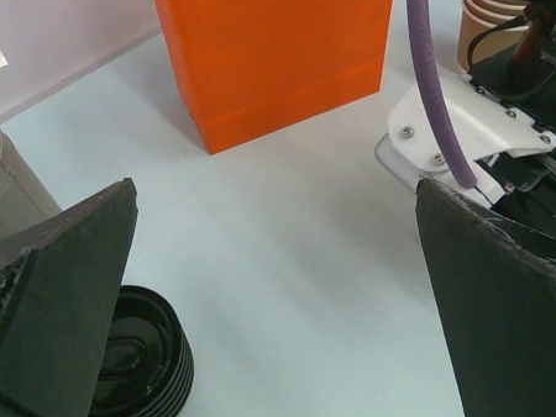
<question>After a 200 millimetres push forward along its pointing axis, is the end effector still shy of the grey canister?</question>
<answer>no</answer>
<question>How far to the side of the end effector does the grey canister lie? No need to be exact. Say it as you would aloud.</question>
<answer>left by one hundred ninety-two millimetres</answer>
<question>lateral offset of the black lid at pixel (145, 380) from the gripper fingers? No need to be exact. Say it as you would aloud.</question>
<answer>left by eighty-five millimetres</answer>
